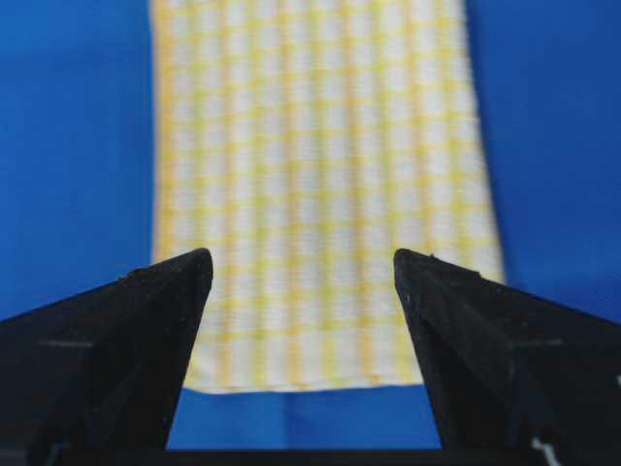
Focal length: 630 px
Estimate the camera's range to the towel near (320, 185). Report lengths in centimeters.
About 26.3 cm.
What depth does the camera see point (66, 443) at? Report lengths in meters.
Maybe 0.078 m.
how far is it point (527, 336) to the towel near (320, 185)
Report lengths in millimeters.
~177 mm
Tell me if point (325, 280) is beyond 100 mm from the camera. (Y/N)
Y.
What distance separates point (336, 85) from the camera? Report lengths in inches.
I'd say 10.7 in.
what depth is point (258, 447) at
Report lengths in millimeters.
Looks like 243 mm.
